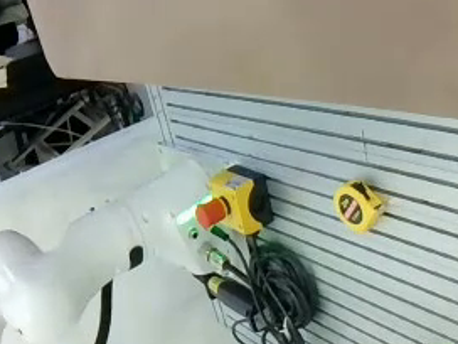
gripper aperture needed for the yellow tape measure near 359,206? 5.7cm
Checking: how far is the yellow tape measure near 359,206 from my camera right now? 71.2cm
